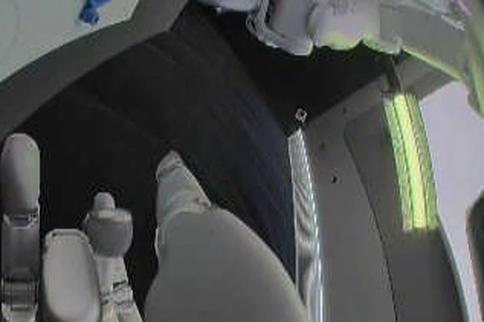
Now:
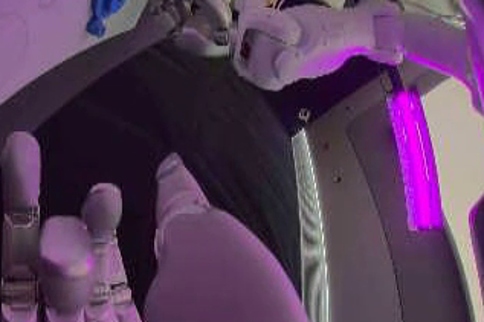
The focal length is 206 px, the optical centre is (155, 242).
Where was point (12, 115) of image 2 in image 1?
[5, 100]
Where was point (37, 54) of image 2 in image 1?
[30, 38]
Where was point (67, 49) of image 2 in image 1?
[61, 36]
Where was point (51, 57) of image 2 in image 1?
[44, 42]
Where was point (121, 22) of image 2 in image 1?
[116, 12]
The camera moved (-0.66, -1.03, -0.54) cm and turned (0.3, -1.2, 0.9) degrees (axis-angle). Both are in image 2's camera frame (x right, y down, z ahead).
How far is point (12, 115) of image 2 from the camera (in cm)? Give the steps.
Match in image 1: (5, 100)
Lens distortion: too large to triangulate
Estimated depth: about 20.5 cm
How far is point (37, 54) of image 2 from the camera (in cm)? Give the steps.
Match in image 1: (30, 38)
Lens distortion: too large to triangulate
Estimated depth: about 16.3 cm
